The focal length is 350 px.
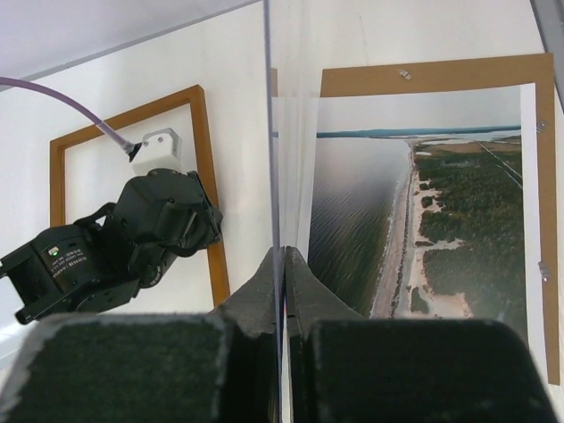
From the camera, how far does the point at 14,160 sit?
73.0 cm

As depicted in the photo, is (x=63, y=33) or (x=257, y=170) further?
(x=63, y=33)

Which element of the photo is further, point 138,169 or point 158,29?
point 158,29

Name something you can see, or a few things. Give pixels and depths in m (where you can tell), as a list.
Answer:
- backing board [443,74]: 0.479 m
- thin see-through sheet [272,132]

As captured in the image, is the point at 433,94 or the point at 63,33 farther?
the point at 63,33

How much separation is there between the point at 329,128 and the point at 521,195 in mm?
265

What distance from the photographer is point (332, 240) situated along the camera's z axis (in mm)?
485

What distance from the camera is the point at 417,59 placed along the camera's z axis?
49.7cm

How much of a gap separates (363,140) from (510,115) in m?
0.187

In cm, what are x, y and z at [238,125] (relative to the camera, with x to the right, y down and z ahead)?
(-7.0, -14.0, 57.0)

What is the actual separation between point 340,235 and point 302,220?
5.9 centimetres

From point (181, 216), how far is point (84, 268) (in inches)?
3.56

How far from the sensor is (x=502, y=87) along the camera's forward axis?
45.0cm

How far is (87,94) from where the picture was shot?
2.294 feet

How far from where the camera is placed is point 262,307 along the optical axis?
0.273 ft

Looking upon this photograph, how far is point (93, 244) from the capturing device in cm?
31.6

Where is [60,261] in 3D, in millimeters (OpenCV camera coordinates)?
(-184, 41, 288)

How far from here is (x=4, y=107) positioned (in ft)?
2.541
